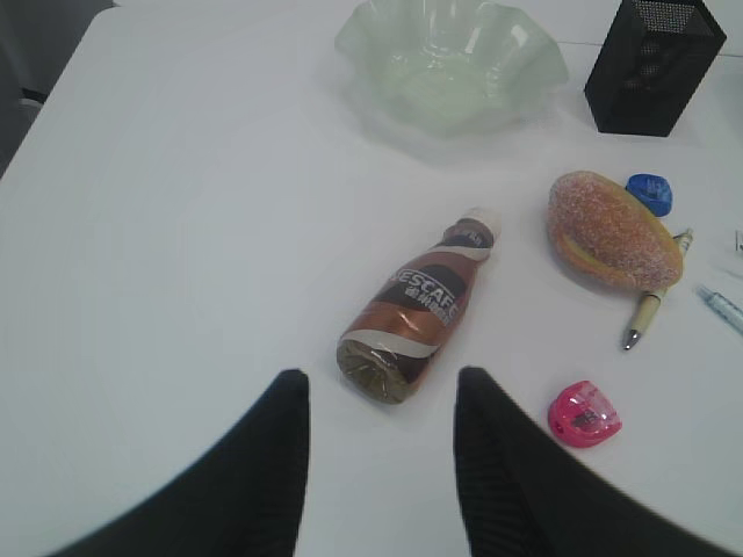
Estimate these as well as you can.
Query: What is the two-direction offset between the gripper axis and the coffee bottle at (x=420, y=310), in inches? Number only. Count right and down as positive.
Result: 1.0, 3.3
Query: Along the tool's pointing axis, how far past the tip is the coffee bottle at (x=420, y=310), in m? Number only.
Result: 0.216
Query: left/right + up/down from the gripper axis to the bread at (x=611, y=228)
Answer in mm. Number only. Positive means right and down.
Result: 166, 53
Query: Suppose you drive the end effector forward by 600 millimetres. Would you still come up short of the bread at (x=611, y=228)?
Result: No.
